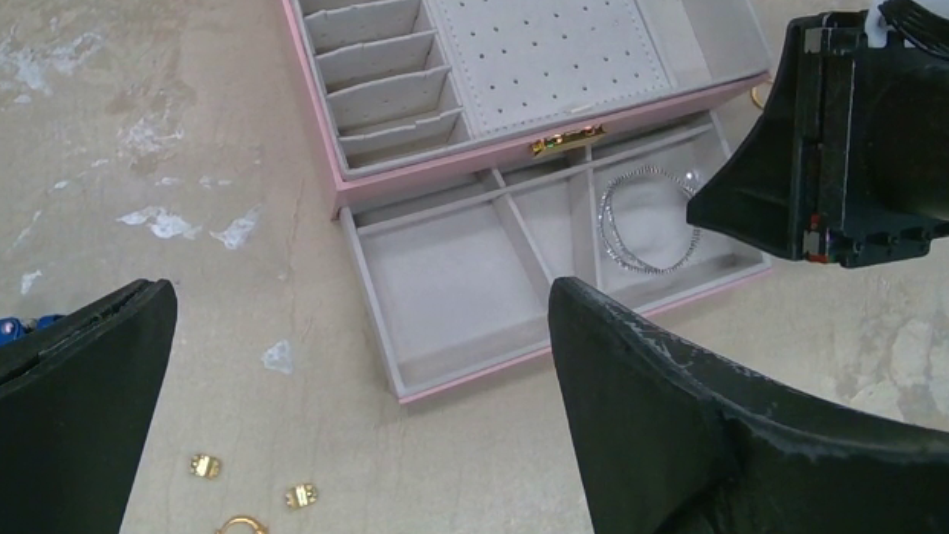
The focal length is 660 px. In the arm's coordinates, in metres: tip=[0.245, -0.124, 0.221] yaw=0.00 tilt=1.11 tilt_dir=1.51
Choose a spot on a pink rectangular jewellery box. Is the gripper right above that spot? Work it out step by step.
Pink rectangular jewellery box: pixel (524, 31)
Where the gripper would land: (327, 335)
Error right in the picture ≈ 0.089 m
Error up in the picture ≈ 0.141 m
Picture right, in the arm's axes = (cos(yaw), sin(yaw)) = (cos(0.00), sin(0.00)) = (1.000, 0.000)
Picture up, in the arm's axes = (-sin(yaw), cos(yaw)) = (0.000, 1.000)
Move = error right · picture right + error up · picture up = 0.089 · (1.000, 0.000) + 0.141 · (0.000, 1.000) = (0.089, 0.141) m
Target = tip + move = (0.245, -0.124) + (0.089, 0.141) = (0.334, 0.017) m
Length of the move = √(0.089² + 0.141²) = 0.167 m
Lined up (within 0.02 m)? 0.167 ≥ 0.02, so no
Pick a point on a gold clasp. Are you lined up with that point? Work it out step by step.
Gold clasp: pixel (575, 138)
Where the gripper would land: (327, 335)
Error right in the picture ≈ 0.113 m
Error up in the picture ≈ 0.089 m
Picture right, in the arm's axes = (cos(yaw), sin(yaw)) = (cos(0.00), sin(0.00)) = (1.000, 0.000)
Picture up, in the arm's axes = (-sin(yaw), cos(yaw)) = (0.000, 1.000)
Move = error right · picture right + error up · picture up = 0.113 · (1.000, 0.000) + 0.089 · (0.000, 1.000) = (0.113, 0.089) m
Target = tip + move = (0.245, -0.124) + (0.113, 0.089) = (0.358, -0.035) m
Length of the move = √(0.113² + 0.089²) = 0.144 m
Lined up (within 0.02 m)? 0.144 ≥ 0.02, so no
